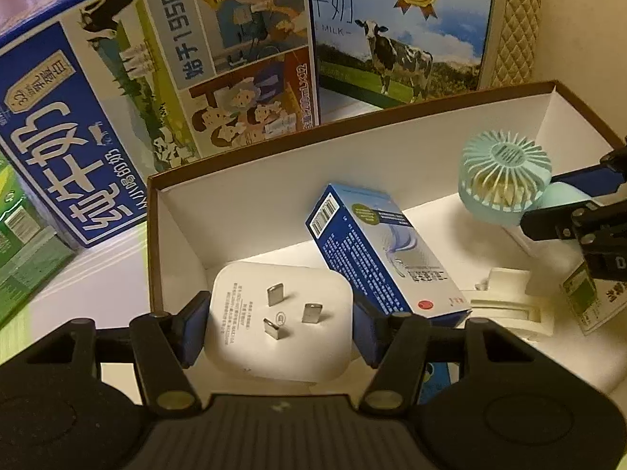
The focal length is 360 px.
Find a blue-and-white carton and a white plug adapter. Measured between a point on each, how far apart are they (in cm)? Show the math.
Blue-and-white carton: pixel (179, 55), depth ≈ 24.1 cm
White plug adapter: pixel (242, 346), depth ≈ 12.6 cm
Gap across the image ≈ 17.8 cm
Depth gap = 24.1 - 12.6 = 11.5 cm
Straight-line distance = √(gap across the image² + depth gap²) = √(17.8² + 11.5²) = 21.2 cm
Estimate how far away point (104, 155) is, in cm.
26.9
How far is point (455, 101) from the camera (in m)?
0.22
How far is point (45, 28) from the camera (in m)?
0.17
